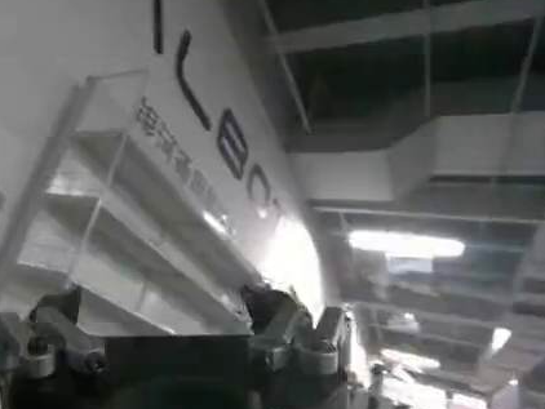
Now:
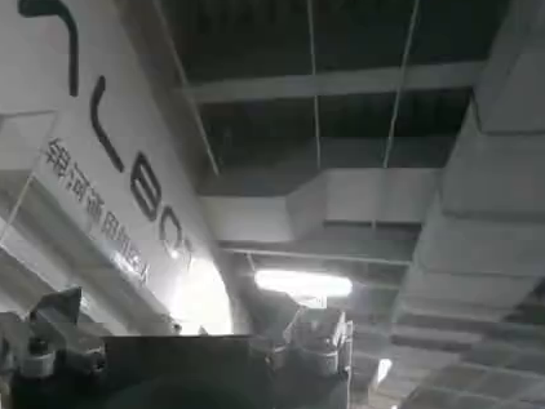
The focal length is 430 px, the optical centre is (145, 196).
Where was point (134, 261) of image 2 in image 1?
[222, 219]
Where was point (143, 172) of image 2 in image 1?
[230, 129]
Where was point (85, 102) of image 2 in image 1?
[171, 59]
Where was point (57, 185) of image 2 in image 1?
[147, 144]
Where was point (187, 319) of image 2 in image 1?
[276, 278]
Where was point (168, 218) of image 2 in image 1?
[256, 177]
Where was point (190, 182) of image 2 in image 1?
[278, 138]
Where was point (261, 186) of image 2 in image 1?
[357, 140]
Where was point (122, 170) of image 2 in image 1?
[208, 128]
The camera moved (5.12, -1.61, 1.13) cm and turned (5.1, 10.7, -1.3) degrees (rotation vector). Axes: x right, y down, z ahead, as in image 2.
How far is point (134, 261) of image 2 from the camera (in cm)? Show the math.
In image 1: (222, 219)
Lens distortion: small
Corrected for the turn = (222, 219) rotated by (-5.1, -10.7, 1.3) degrees = (140, 258)
Shift in x = 140 - 134 = 6 px, too small to triangulate
Estimated depth: about 320.6 cm
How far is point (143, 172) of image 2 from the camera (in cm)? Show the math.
In image 1: (230, 129)
Lens distortion: small
Corrected for the turn = (230, 129) rotated by (-5.1, -10.7, 1.3) degrees = (149, 170)
Shift in x = 149 - 143 = 6 px, too small to triangulate
Estimated depth: about 332.1 cm
